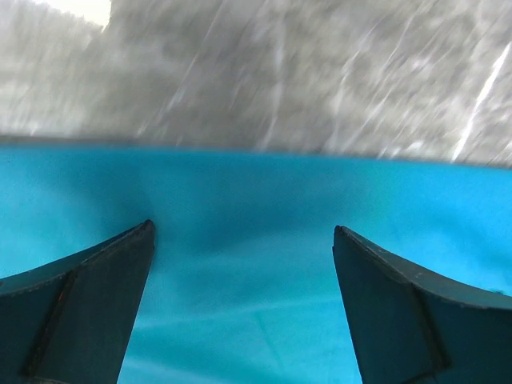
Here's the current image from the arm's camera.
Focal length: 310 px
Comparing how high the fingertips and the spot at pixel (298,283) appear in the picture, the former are higher.
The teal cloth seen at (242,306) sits 63 millimeters from the gripper's fingertips.
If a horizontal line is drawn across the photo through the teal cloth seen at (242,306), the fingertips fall above it.
